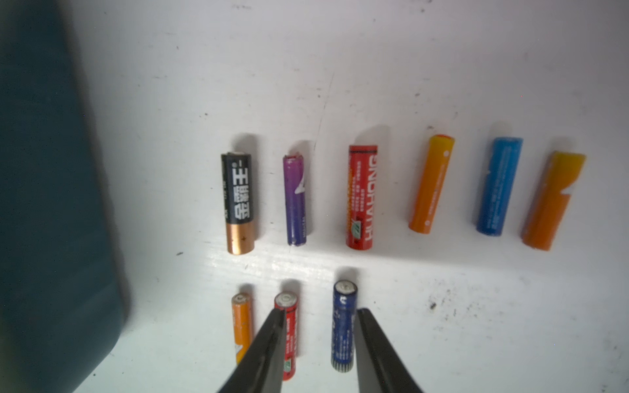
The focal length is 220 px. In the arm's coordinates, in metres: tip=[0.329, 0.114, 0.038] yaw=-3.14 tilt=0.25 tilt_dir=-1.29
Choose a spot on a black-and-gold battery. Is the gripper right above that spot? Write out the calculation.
Black-and-gold battery: pixel (237, 161)
Spot straight below the gripper: (319, 278)
Offset right in the image ~ -0.038 m
Offset up in the image ~ 0.062 m
Image right, in the arm's axes = (cos(yaw), sin(yaw)) = (cos(-3.14), sin(-3.14)) = (-1.000, -0.002)
Image up, in the arm's axes = (-sin(yaw), cos(yaw)) = (0.002, -1.000)
Move = offset right * image right + offset up * image up = -0.038 * (-1.000, -0.002) + 0.062 * (0.002, -1.000) = (0.038, -0.062) m
Goal = tip + move = (0.329, 0.114) + (0.038, -0.062) = (0.367, 0.052) m
Distance to move = sqrt(0.038**2 + (-0.062)**2) = 0.073 m
Lined up (within 0.02 m)? 0.073 >= 0.02, so no
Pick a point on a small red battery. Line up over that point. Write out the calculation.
Small red battery: pixel (363, 154)
Spot straight below the gripper: (319, 278)
Offset right in the image ~ 0.019 m
Offset up in the image ~ 0.066 m
Image right, in the arm's axes = (cos(yaw), sin(yaw)) = (cos(-3.14), sin(-3.14)) = (-1.000, -0.002)
Image up, in the arm's axes = (-sin(yaw), cos(yaw)) = (0.002, -1.000)
Move = offset right * image right + offset up * image up = 0.019 * (-1.000, -0.002) + 0.066 * (0.002, -1.000) = (-0.019, -0.066) m
Goal = tip + move = (0.329, 0.114) + (-0.019, -0.066) = (0.310, 0.048) m
Distance to move = sqrt((-0.019)**2 + (-0.066)**2) = 0.069 m
Lined up already (within 0.02 m)? 0.069 >= 0.02, so no
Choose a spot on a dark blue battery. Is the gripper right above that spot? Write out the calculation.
Dark blue battery: pixel (507, 146)
Spot straight below the gripper: (319, 278)
Offset right in the image ~ 0.080 m
Offset up in the image ~ 0.069 m
Image right, in the arm's axes = (cos(yaw), sin(yaw)) = (cos(-3.14), sin(-3.14)) = (-1.000, -0.002)
Image up, in the arm's axes = (-sin(yaw), cos(yaw)) = (0.002, -1.000)
Move = offset right * image right + offset up * image up = 0.080 * (-1.000, -0.002) + 0.069 * (0.002, -1.000) = (-0.080, -0.069) m
Goal = tip + move = (0.329, 0.114) + (-0.080, -0.069) = (0.249, 0.045) m
Distance to move = sqrt((-0.080)**2 + (-0.069)**2) = 0.106 m
Lined up (within 0.02 m)? 0.106 >= 0.02, so no
